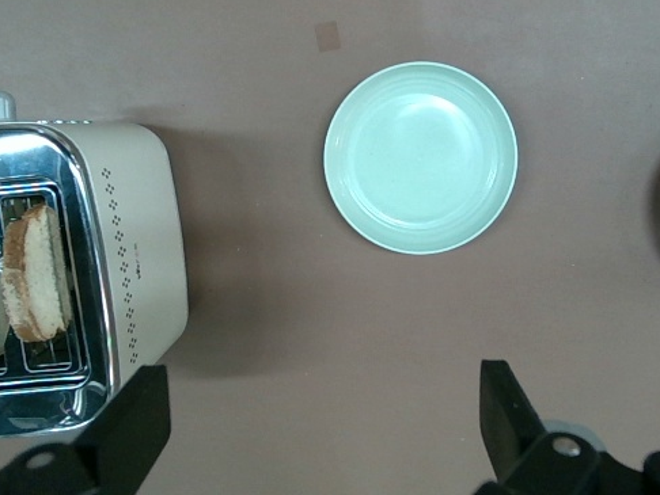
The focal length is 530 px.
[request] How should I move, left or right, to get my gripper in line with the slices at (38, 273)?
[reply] left
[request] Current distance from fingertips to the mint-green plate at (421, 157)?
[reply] 41.0 centimetres
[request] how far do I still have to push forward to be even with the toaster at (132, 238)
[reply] 29.1 centimetres
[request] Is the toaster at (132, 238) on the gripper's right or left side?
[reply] left
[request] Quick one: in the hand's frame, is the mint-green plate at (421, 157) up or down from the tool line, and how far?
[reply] up: 4.6 centimetres
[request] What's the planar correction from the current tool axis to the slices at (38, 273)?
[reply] left: 22.2 centimetres and down: 2.7 centimetres
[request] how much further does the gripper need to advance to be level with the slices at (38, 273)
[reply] 20.9 centimetres
